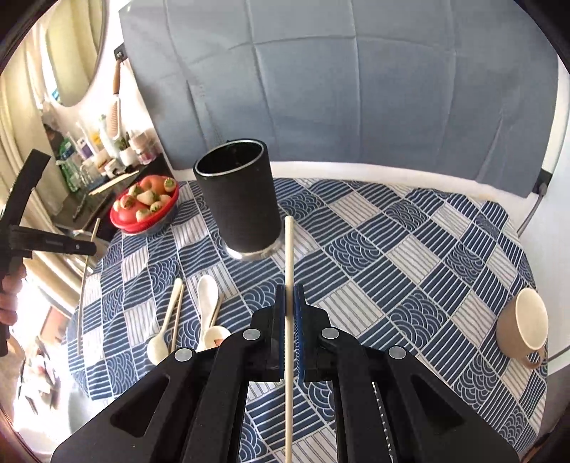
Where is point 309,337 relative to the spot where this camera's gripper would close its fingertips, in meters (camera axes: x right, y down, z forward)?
(0.009, 0.003, -0.050)

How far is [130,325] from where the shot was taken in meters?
0.291

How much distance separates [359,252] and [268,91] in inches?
14.92

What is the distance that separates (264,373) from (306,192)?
1.361 ft

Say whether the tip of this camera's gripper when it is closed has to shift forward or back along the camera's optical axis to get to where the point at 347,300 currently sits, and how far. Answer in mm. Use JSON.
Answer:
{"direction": "forward", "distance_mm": 157}

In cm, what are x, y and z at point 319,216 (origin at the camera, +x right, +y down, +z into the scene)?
(6.5, -3.8, 39.9)

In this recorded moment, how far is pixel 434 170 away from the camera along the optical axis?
431 mm

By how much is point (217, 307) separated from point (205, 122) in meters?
0.457

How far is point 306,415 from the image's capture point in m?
0.192

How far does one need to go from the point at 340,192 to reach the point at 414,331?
0.300 metres

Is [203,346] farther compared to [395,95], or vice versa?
[395,95]

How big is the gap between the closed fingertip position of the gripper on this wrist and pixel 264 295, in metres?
0.191

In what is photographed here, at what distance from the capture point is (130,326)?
0.947 ft

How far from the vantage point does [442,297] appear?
0.256 m

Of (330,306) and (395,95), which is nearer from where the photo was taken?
(330,306)

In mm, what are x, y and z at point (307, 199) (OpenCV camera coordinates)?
(47, -74, 436)

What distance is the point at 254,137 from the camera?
1.644ft

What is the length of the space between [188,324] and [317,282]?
0.666 ft

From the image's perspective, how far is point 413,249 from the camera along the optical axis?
0.320 meters

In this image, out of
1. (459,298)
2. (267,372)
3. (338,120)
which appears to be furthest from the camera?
(338,120)

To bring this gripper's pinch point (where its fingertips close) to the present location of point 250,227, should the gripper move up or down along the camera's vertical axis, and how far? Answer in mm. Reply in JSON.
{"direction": "up", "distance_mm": 50}

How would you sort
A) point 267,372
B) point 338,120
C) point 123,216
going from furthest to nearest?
point 338,120 > point 123,216 > point 267,372

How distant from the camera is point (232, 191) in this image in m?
0.264

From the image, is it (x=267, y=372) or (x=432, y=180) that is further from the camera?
(x=432, y=180)

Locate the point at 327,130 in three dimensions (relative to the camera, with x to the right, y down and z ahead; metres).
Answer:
(0.097, -0.238, 0.444)

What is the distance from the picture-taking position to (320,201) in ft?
1.388

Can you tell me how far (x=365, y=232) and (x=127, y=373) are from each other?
47.1cm
